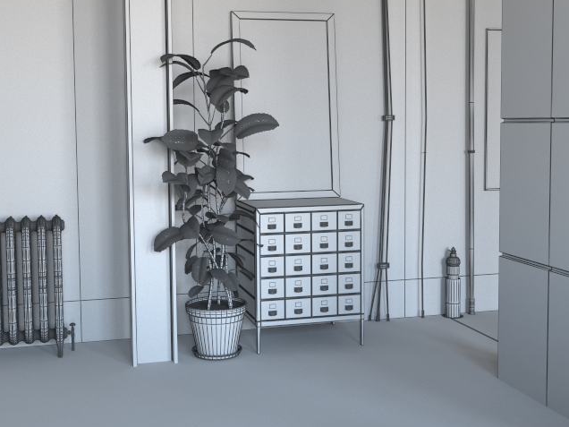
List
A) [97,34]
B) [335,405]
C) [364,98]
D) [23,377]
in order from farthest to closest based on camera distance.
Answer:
[364,98], [97,34], [23,377], [335,405]

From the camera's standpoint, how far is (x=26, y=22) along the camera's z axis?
5511mm

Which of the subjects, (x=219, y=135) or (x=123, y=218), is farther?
(x=123, y=218)

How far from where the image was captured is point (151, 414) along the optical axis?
14.6 ft

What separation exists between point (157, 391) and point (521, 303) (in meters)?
2.23

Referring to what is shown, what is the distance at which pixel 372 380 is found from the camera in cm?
502

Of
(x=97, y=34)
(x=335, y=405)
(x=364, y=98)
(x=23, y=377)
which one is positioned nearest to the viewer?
(x=335, y=405)

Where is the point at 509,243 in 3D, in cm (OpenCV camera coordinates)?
(135, 18, 484)

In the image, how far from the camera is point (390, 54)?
6310mm

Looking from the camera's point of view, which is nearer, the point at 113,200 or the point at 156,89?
the point at 156,89

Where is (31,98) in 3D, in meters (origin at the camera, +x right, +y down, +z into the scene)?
(-1.80, -0.82, 5.58)

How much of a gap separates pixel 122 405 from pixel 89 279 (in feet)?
4.89

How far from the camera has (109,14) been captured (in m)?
5.66

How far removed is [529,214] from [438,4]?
95.9 inches

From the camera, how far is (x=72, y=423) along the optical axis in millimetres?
4295

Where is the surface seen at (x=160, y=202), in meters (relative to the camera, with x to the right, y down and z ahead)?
(-0.83, -0.07, 5.27)

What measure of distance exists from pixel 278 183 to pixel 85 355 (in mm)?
1877

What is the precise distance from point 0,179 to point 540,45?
146 inches

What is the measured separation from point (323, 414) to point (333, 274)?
1406 millimetres

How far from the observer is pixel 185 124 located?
5.91 meters

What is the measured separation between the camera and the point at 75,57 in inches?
222

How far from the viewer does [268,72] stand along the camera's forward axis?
598cm
